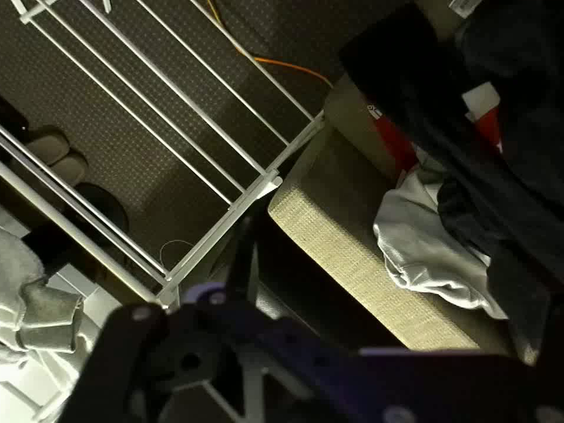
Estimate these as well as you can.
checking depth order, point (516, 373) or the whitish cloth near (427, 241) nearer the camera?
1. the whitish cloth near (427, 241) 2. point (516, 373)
2
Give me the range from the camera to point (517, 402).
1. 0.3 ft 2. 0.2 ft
1
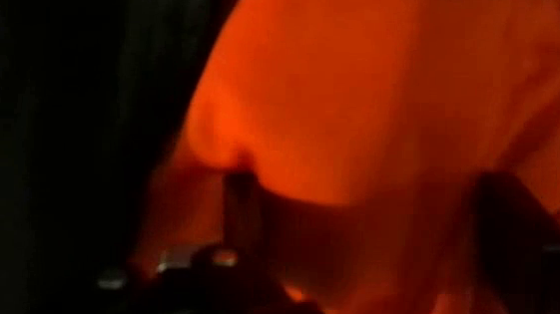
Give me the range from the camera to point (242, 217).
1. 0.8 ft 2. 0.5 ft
2
